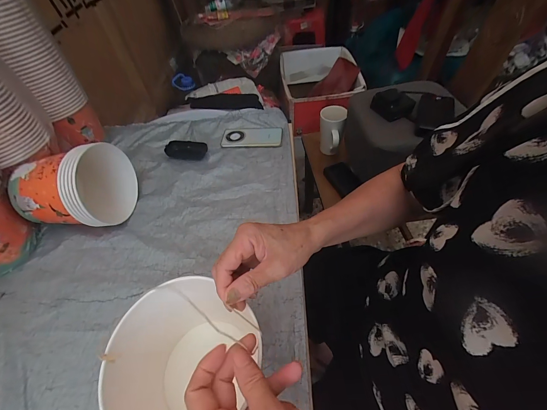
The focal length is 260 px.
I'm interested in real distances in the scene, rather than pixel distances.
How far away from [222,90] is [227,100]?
0.098 m

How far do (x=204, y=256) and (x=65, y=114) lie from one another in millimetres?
484

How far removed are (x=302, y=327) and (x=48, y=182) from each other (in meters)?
0.493

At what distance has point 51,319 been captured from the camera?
1.385 feet

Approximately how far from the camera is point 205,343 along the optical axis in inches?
15.18

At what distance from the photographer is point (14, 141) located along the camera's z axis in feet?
1.549

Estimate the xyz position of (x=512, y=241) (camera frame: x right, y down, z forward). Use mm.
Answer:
(195, 30, 222)

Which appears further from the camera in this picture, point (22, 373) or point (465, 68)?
point (465, 68)

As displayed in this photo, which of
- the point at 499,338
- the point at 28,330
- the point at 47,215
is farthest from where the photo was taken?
the point at 47,215

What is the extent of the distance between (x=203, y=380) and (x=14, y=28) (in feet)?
2.263

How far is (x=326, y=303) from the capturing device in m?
0.607

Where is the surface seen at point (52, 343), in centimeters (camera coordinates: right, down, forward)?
(-34.9, 21.8, 39.9)

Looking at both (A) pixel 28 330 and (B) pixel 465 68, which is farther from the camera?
(B) pixel 465 68

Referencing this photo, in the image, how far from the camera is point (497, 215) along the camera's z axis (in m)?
0.233

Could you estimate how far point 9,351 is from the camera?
0.391m

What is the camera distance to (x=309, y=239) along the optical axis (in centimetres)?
30.1

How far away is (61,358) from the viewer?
38.5 cm

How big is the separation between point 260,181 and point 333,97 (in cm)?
82.9

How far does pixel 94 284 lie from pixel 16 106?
38.0cm

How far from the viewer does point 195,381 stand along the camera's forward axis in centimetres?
22.8

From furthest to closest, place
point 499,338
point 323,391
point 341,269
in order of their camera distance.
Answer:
point 341,269 > point 323,391 > point 499,338

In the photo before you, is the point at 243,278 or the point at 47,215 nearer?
the point at 243,278

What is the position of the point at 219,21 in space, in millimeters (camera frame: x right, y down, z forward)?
(-263, -883, 1239)
